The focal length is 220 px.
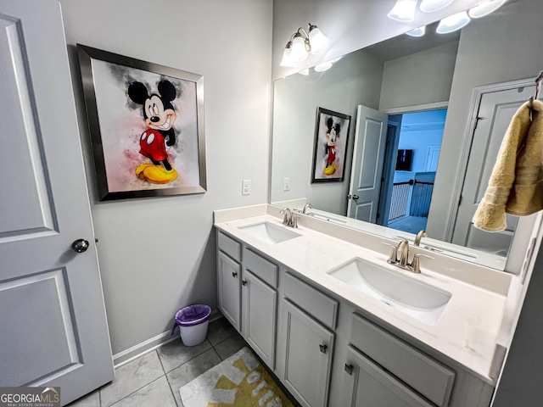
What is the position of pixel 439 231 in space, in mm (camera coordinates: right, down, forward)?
(845, 138, 1104)

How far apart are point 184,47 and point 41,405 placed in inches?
84.9

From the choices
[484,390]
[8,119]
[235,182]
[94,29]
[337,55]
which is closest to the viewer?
[484,390]

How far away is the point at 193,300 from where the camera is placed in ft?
5.76

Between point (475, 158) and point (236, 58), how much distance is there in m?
1.60

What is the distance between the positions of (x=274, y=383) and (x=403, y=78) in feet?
6.27

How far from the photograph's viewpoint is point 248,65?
1701mm

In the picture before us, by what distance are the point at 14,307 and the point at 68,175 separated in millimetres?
654

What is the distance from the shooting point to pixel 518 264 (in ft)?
2.92

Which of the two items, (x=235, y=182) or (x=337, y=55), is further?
(x=235, y=182)

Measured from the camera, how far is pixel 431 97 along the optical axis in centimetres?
109

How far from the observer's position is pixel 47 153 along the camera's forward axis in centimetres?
99

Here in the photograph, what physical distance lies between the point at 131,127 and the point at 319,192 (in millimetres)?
1315

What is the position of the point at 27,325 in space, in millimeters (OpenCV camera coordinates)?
(-1169, 584, 1056)

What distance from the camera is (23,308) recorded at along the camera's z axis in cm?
104

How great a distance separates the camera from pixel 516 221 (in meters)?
0.88

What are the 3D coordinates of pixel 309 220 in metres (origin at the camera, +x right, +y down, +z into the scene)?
(0.29, 0.13, 1.69)

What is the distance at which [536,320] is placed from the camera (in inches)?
18.7

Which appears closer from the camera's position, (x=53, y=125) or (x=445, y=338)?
(x=445, y=338)

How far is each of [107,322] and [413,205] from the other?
74.5 inches

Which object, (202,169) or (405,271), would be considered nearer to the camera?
(405,271)

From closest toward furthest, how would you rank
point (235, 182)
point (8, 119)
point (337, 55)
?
point (8, 119) → point (337, 55) → point (235, 182)

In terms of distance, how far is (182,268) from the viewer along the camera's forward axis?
1652 mm
